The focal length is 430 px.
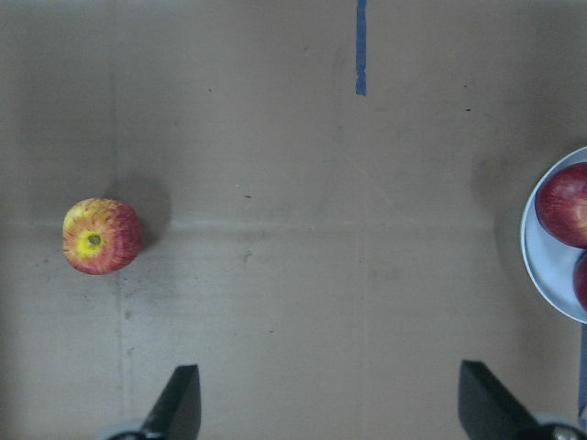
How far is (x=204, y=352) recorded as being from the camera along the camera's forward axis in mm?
441

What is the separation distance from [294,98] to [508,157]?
22.3 centimetres

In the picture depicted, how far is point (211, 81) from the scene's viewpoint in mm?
421

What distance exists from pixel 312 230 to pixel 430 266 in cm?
12.7

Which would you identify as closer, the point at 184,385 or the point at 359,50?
the point at 184,385

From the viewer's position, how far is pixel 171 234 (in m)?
0.433

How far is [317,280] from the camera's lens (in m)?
0.436

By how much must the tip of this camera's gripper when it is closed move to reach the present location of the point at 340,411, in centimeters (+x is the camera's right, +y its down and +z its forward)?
(3.6, 14.1, 28.6)

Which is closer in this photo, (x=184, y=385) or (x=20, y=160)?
(x=184, y=385)

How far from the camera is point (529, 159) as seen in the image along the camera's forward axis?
1.405ft

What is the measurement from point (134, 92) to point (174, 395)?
0.370 m

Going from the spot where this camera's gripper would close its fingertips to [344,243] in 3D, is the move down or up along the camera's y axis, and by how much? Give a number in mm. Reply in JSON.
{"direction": "up", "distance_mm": 36}

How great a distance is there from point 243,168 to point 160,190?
8.6 centimetres

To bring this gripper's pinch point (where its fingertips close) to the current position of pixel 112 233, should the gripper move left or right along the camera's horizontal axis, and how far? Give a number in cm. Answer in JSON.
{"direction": "left", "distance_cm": 17.1}

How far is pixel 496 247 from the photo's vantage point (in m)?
0.435

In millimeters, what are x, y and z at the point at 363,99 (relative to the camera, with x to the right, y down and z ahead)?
(69, -122, 423)

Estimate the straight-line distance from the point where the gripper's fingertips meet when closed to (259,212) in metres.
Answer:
0.283

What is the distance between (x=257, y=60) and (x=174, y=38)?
8.4 cm

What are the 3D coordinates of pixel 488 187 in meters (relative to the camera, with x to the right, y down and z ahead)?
(0.196, -0.035, 0.430)

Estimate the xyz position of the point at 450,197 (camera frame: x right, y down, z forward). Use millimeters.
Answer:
(158, -24, 431)

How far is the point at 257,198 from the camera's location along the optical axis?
43.0 cm

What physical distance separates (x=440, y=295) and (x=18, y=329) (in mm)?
437

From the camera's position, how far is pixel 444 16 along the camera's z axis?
1.371 ft

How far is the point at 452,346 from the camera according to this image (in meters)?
0.442

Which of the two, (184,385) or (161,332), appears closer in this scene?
(184,385)
